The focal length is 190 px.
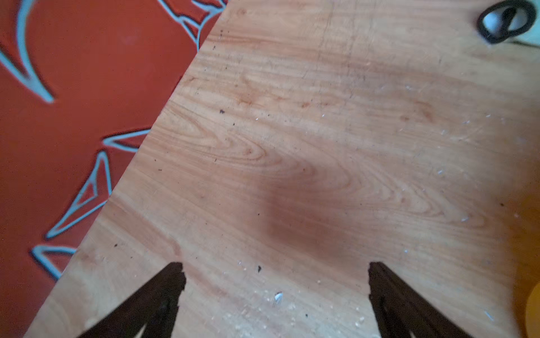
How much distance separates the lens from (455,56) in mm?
190

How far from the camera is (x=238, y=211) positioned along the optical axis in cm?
18.5

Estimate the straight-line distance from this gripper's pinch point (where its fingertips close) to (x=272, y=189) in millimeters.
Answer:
94

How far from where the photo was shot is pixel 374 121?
0.609ft

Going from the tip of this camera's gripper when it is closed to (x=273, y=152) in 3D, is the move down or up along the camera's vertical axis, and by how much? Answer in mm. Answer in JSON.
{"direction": "up", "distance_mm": 63}

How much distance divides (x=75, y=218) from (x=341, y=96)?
1.135ft

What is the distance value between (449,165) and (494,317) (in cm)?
10.1

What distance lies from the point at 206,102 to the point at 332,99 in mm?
154

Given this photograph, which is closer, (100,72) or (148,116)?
(100,72)

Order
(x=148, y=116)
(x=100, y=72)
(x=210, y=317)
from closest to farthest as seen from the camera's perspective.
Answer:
(x=210, y=317)
(x=100, y=72)
(x=148, y=116)

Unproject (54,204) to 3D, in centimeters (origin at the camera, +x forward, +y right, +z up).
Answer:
(21.4, -24.6, -4.2)

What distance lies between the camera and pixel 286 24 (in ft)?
0.84

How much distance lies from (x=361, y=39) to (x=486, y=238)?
0.697 ft

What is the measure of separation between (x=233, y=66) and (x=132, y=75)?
0.13 meters

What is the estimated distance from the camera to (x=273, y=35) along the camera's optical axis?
25.4cm

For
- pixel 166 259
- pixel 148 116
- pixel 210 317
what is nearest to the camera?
pixel 210 317

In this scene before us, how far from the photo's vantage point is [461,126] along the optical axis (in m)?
0.17

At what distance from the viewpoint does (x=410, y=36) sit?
208mm

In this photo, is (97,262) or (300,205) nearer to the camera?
(300,205)

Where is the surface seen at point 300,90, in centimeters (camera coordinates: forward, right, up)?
(21.5, 3.4, 8.0)

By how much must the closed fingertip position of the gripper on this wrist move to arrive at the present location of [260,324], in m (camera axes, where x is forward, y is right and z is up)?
(0.057, -0.009, -0.069)

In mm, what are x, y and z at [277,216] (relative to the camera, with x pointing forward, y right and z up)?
(176, 6, -45)

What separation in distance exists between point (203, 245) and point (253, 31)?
0.27 meters

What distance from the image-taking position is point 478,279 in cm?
13.3

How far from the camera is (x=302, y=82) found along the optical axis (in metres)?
0.22

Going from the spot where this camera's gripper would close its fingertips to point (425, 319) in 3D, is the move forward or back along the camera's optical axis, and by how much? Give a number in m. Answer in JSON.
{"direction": "back", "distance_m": 0.030}
